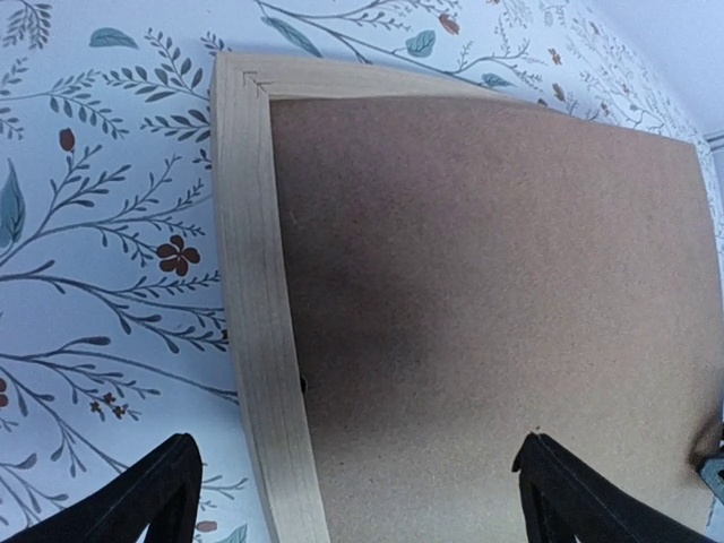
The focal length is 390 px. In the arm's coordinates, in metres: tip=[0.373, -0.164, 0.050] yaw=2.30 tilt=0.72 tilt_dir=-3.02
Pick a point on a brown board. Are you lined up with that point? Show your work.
Brown board: at (501, 265)
Going straight down, the gripper lands at: (318, 430)
Offset right in the picture ≈ 0.078 m
Offset up in the picture ≈ 0.059 m
Picture right, in the arm's axes = (cos(yaw), sin(yaw)) = (cos(2.30), sin(2.30)) = (-0.666, 0.746)
Picture up, in the arm's axes = (-sin(yaw), cos(yaw)) = (-0.746, -0.666)
Move = offset right * picture right + offset up * picture up = 0.078 * (-0.666, 0.746) + 0.059 * (-0.746, -0.666) = (-0.096, 0.019) m
Goal = tip + move = (0.373, -0.164) + (-0.096, 0.019) = (0.277, -0.145) m
Length of the move = sqrt((-0.096)^2 + 0.019^2) = 0.098 m
Lined up (within 0.02 m)? 0.098 >= 0.02, so no
